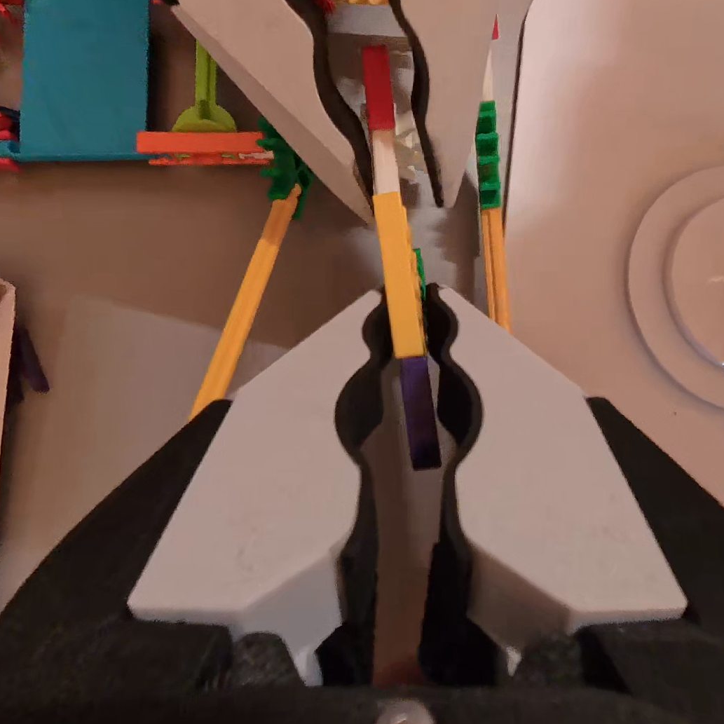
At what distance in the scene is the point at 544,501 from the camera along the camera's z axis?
7.5 centimetres

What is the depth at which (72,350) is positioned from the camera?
185 millimetres

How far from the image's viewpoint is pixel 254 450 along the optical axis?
0.086 metres

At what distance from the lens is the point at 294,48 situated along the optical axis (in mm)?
112

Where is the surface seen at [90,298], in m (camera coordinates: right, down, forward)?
(-0.084, -0.021, 0.186)

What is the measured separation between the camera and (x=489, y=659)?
0.171 meters

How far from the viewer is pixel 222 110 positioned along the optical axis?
18.0 centimetres

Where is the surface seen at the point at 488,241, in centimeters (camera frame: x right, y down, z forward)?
(4.0, -3.8, 16.9)

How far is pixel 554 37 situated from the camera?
0.192 meters

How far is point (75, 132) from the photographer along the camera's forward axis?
181mm

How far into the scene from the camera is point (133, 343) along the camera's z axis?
0.185 m

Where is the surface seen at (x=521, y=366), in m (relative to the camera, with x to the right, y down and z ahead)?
(0.030, 0.000, 0.100)
